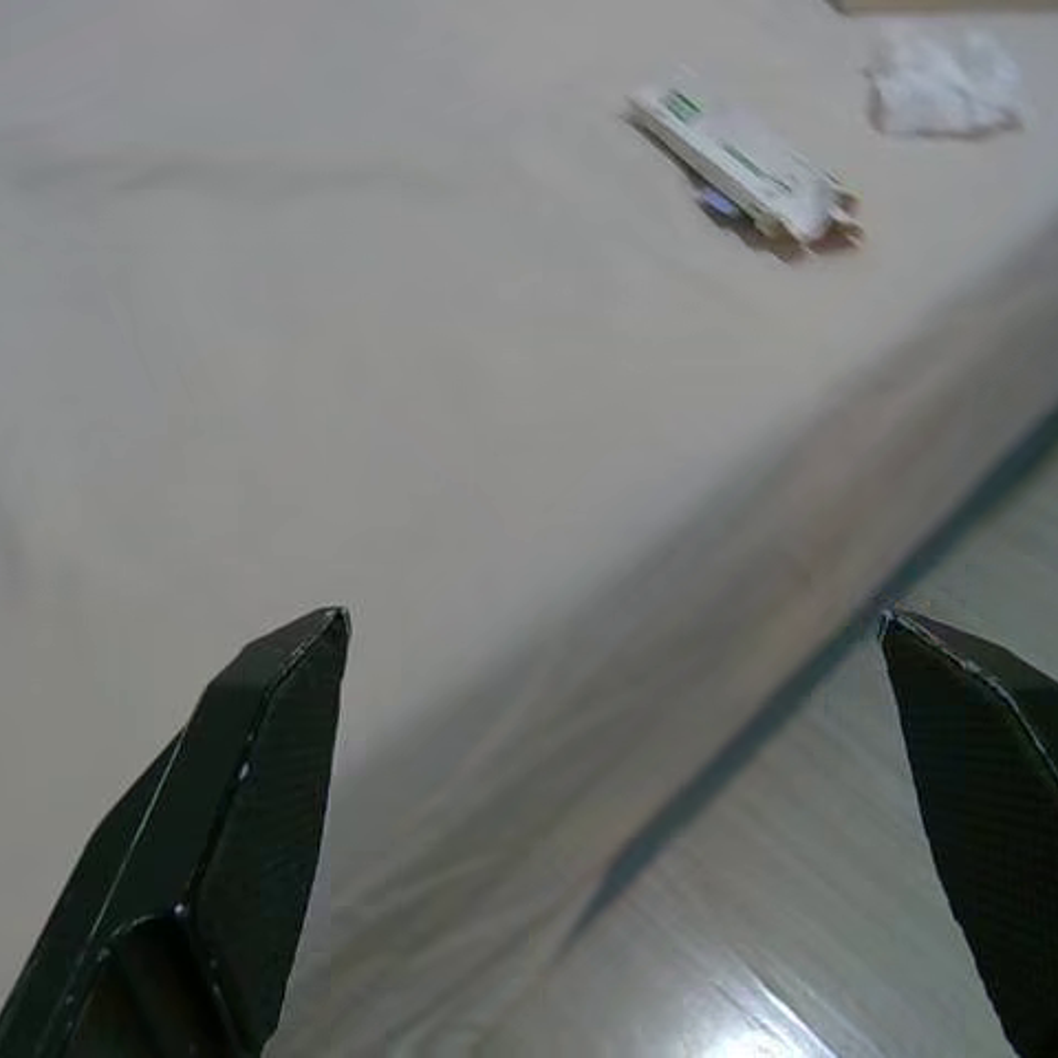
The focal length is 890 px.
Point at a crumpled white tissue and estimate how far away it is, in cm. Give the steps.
Pixel: (948, 78)
Edge pixels: (869, 81), (1019, 81)
Size in the image = 1019 - 869 = 150 px
Actual size ≈ 7.9 cm
Distance from the camera = focal length × actual size / size in the image = 890 × 7.9 / 150 = 46.9 cm
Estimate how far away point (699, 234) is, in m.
0.398
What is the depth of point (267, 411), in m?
0.317
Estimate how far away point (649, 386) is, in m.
0.340
